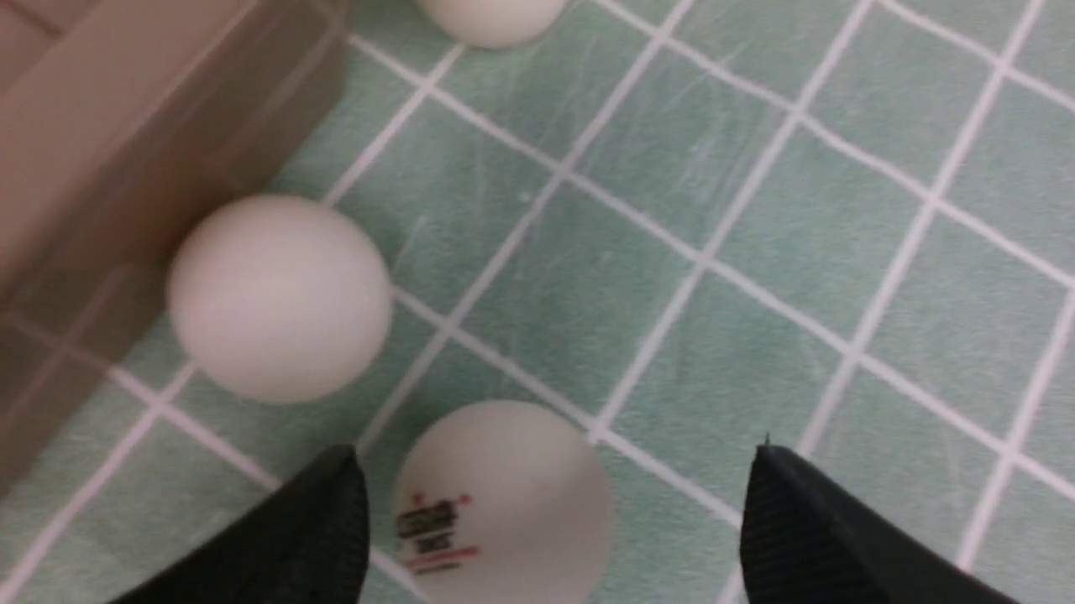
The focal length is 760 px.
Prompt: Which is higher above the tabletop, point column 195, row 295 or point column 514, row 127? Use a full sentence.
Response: Of point column 195, row 295 and point column 514, row 127, point column 195, row 295 is higher.

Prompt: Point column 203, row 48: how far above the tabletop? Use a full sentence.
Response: Relative to the tabletop, the height of point column 203, row 48 is 8.9 centimetres.

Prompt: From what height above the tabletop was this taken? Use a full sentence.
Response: The lens's height over the tabletop is 16.0 centimetres.

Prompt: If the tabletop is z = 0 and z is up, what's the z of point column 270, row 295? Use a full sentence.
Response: Point column 270, row 295 is 3.6 centimetres above the tabletop.

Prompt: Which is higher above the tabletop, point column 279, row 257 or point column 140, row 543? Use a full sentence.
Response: The one that's higher is point column 279, row 257.

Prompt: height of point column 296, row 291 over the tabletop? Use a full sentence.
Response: Point column 296, row 291 is 3.5 centimetres above the tabletop.

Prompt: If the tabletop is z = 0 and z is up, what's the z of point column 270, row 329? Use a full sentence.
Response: Measured up from the tabletop, point column 270, row 329 is at 3.6 centimetres.

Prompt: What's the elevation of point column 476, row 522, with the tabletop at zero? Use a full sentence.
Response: Point column 476, row 522 is 3.8 centimetres above the tabletop.

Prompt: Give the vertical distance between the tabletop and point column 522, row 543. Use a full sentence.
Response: Measured up from the tabletop, point column 522, row 543 is at 3.7 centimetres.

